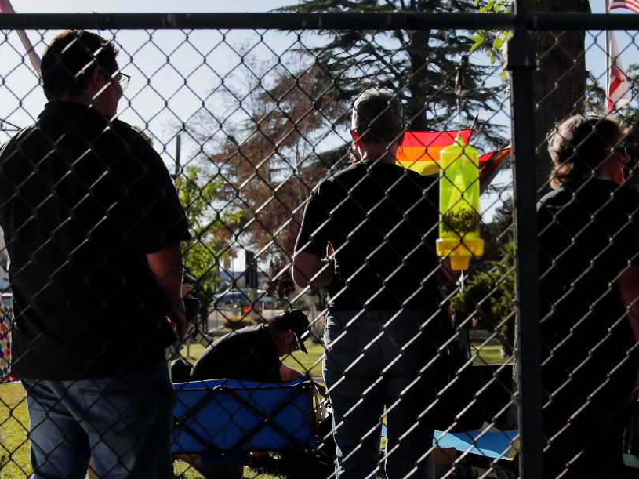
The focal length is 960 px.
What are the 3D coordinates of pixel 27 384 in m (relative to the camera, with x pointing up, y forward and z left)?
(-0.43, 2.82, 0.86)

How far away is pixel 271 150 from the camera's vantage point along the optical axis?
6.94ft

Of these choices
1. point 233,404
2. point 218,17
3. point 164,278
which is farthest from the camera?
point 233,404

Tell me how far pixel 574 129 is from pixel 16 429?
5371 millimetres

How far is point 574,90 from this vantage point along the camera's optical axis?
5022 mm

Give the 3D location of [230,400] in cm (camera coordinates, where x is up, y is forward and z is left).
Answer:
(-83, 494, 46)

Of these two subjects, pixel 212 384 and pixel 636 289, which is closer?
pixel 636 289

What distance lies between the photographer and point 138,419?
2.78 metres

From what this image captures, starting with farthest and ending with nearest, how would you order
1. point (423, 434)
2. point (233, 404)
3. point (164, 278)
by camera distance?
point (233, 404)
point (423, 434)
point (164, 278)

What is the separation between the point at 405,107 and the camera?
336 cm

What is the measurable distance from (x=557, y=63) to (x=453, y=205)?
2.55 metres

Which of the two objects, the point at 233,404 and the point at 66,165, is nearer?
the point at 66,165

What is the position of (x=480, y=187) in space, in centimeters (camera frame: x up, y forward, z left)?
(17, 318, -53)

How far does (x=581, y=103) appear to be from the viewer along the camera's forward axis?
424 cm

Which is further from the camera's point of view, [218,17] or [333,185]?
[333,185]

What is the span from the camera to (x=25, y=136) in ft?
9.37

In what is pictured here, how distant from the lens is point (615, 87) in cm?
842

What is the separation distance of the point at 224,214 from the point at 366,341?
1.01 m

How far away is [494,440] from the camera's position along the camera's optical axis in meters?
5.47

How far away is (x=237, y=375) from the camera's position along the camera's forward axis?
5344 millimetres

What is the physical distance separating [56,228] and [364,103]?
1123mm

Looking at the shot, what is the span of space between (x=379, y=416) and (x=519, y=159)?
1508 millimetres

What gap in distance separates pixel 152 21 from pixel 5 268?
1.18 metres
